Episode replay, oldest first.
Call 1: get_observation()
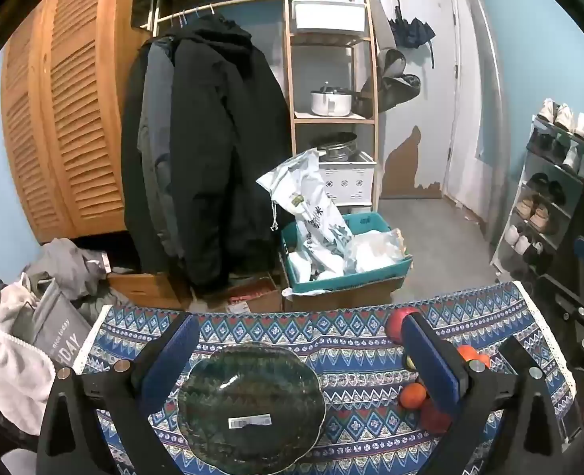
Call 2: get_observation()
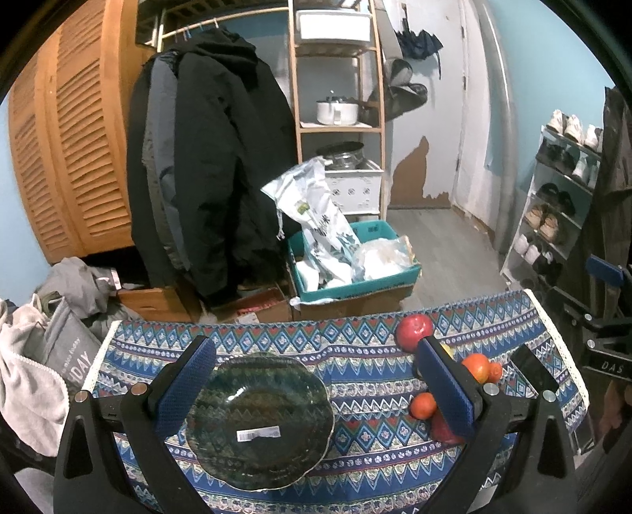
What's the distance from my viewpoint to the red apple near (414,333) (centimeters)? About 40.5 cm.
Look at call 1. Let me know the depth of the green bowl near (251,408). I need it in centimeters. About 34.1 cm.
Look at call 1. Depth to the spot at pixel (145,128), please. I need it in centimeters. About 50.0 cm.
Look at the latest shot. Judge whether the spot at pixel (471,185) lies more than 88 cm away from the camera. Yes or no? Yes.
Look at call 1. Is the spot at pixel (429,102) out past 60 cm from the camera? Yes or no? Yes.
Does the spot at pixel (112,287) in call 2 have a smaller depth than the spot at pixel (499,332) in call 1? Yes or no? No.
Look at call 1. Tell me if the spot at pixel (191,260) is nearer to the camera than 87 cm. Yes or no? Yes.
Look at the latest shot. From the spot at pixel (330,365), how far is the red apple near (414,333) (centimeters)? About 16.3 cm.
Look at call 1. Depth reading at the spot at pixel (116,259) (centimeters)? About 88.6 cm.
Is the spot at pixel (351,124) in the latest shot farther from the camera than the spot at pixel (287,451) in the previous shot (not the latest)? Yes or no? Yes.
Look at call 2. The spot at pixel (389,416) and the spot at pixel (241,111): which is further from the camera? The spot at pixel (241,111).
